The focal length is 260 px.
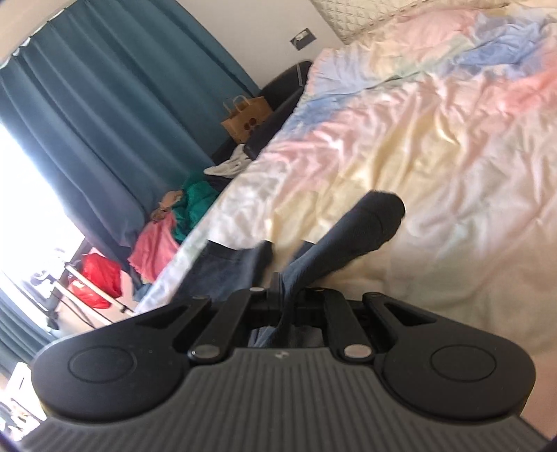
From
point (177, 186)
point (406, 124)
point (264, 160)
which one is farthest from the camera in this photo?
point (177, 186)

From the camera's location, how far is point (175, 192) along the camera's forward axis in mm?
1478

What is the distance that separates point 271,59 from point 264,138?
0.822m

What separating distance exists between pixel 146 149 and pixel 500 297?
1.737m

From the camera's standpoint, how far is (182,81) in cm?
151.6

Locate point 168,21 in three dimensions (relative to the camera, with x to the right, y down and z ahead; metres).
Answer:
(-0.851, -1.455, 1.364)

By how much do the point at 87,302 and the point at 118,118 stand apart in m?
1.123

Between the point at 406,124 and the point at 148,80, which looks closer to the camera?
the point at 406,124

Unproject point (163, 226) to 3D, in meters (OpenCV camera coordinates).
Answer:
(-0.662, 0.045, 1.323)

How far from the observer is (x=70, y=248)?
1288 mm

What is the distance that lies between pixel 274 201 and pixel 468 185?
360 millimetres

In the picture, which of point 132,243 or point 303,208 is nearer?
point 303,208

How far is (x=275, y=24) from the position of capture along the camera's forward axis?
121.9 centimetres

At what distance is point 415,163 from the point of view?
32.3 centimetres

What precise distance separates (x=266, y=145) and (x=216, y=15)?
3.851 feet

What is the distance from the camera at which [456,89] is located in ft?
1.115

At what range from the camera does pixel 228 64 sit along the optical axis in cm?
167.5

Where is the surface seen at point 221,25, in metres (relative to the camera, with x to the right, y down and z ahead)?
(-0.438, -1.364, 1.425)

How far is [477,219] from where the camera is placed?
0.206 metres

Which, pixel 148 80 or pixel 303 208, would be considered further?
pixel 148 80

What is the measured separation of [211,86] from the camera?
163.2 cm

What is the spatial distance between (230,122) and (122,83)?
81.7 cm

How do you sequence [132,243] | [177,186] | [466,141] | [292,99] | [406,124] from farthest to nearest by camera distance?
[177,186], [132,243], [292,99], [406,124], [466,141]
